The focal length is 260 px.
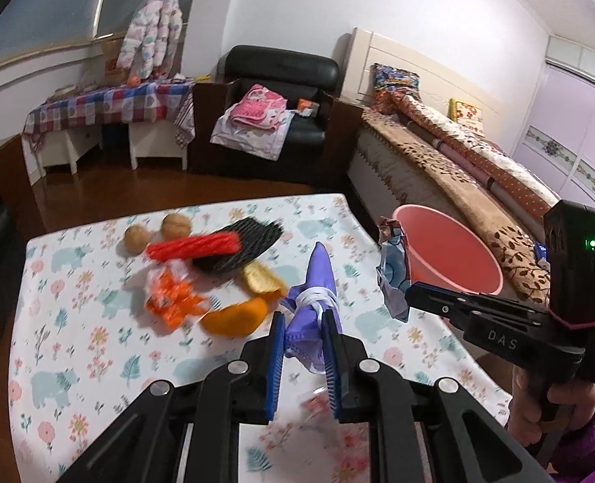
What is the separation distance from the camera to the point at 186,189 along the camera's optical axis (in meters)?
1.277

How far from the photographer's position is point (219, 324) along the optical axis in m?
0.217

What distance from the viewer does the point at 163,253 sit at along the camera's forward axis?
0.215 metres

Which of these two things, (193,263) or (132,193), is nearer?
(193,263)

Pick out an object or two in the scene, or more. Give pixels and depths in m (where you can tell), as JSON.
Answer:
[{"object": "floral table", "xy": [77, 347]}, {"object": "bed", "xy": [474, 171], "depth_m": 0.845}, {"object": "rolled purple face mask", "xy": [313, 305], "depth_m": 0.132}, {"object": "black net", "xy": [240, 243]}, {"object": "checked-cloth side table", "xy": [110, 104], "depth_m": 1.002}, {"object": "orange wrapper", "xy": [173, 297], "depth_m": 0.197}]

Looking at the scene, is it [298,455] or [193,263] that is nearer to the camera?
[298,455]

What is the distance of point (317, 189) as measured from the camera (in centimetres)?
148.6

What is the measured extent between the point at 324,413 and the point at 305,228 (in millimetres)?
253

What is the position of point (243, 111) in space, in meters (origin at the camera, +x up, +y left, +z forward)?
(0.662, 0.277, 1.175)

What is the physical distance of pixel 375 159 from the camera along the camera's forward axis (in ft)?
3.847

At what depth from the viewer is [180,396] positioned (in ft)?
0.199

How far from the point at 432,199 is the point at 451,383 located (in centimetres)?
84.8

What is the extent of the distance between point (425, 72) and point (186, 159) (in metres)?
1.902

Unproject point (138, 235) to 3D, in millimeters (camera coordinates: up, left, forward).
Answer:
(9, 185, 260)

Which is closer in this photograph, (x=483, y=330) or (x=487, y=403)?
(x=483, y=330)

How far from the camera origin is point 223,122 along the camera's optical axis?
1180 mm

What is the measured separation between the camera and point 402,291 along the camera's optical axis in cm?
19.8

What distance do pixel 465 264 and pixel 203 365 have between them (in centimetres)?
47.5
